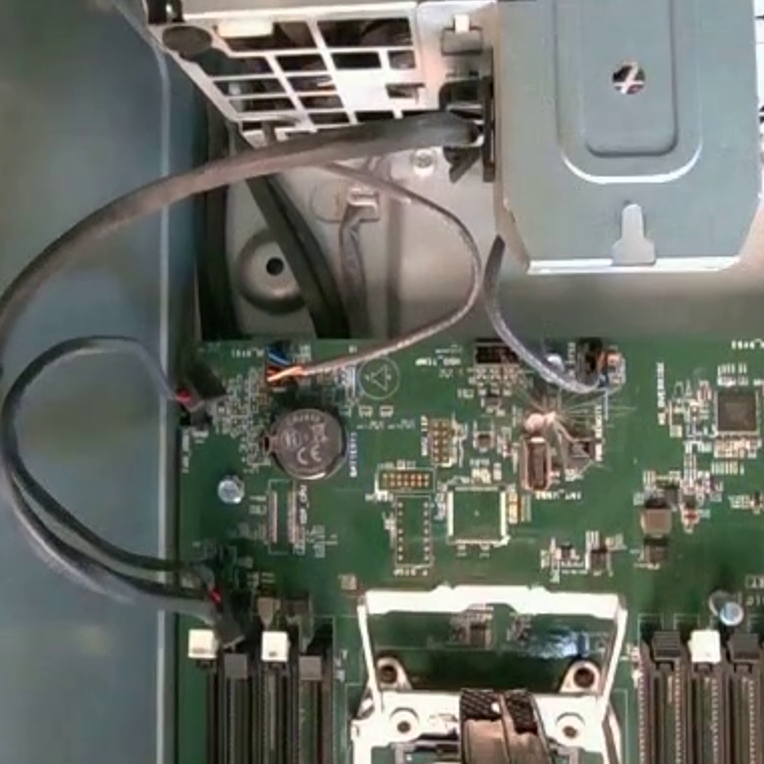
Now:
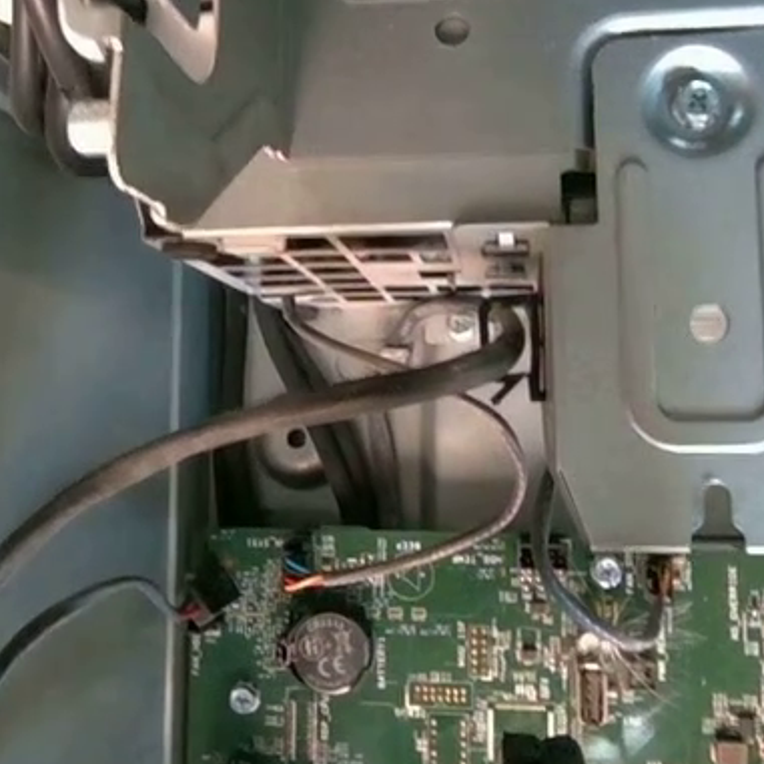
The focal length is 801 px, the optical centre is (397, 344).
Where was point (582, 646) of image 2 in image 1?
[530, 425]
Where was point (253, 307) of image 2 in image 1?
[235, 147]
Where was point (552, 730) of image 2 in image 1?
[504, 506]
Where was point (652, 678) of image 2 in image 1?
[590, 454]
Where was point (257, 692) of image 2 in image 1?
[242, 484]
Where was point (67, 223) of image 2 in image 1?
[72, 37]
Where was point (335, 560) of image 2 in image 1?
[311, 365]
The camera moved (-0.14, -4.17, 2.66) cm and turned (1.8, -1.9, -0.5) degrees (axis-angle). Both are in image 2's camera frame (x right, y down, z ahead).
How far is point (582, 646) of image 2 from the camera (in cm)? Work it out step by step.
In image 1: (530, 425)
Lens distortion: small
Corrected for the turn = (530, 425) rotated by (-1.8, 1.9, 0.5) degrees = (557, 452)
Shift in y = 452 - 646 = -194 px
Pixels from centre = 452 - 344 = 108 px
Depth = (focal length * move down - pixels from centre * move ahead) / shift = (801 * (-4.17) - 108 * 2.66) / (-194) = (-3340.17 - 287.28) / (-194) = -3627.45 / (-194) = 18.7 cm
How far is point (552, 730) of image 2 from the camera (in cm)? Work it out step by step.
In image 1: (504, 506)
Lens distortion: small
Corrected for the turn = (504, 506) rotated by (-1.8, 1.9, 0.5) degrees = (530, 534)
Shift in y = 534 - 730 = -196 px
Pixels from centre = 534 - 344 = 190 px
Depth = (focal length * move down - pixels from centre * move ahead) / shift = (801 * (-4.17) - 190 * 2.66) / (-196) = (-3340.17 - 505.4) / (-196) = -3845.57 / (-196) = 19.6 cm
